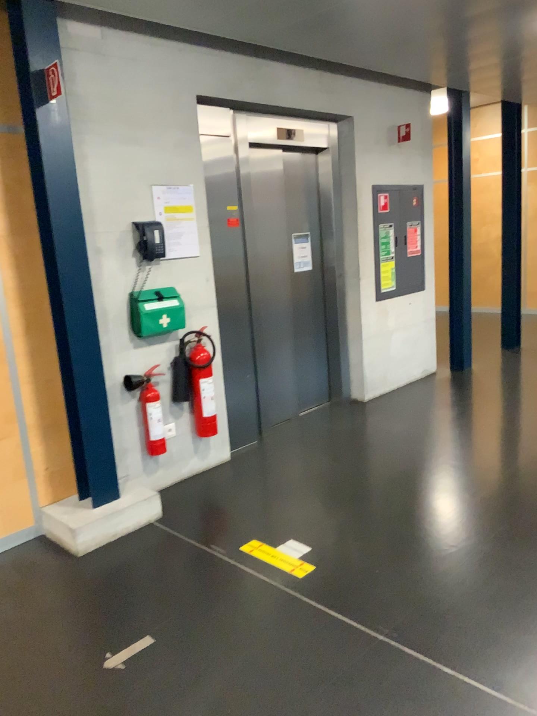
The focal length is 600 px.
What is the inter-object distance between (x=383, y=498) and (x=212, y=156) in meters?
2.33

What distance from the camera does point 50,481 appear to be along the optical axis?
318 centimetres

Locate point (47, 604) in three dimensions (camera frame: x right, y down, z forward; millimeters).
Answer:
(-928, 1073, 2521)

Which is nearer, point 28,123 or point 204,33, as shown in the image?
point 28,123

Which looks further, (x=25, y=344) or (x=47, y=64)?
(x=25, y=344)

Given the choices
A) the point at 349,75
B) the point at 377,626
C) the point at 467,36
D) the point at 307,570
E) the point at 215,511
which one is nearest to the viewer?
the point at 377,626

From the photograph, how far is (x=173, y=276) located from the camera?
358 cm

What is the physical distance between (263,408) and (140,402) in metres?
1.36

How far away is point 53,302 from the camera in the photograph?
2.99m

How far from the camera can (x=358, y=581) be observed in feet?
8.27

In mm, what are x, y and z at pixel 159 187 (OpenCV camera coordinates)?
(-624, -942, 3455)

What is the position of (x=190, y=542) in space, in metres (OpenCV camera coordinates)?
(-0.38, 0.95, 2.93)

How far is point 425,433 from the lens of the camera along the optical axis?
4.16 meters

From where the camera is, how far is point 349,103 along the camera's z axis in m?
4.61

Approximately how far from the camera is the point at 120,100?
10.6ft

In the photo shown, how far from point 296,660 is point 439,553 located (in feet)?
2.97

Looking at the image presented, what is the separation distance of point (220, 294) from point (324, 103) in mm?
1719

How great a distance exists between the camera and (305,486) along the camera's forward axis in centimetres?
350

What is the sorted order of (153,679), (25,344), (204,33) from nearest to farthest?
(153,679), (25,344), (204,33)

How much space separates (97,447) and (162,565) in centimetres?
71

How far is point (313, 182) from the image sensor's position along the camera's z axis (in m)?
4.84

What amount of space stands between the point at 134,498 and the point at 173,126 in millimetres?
2141

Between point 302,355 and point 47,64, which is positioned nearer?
point 47,64
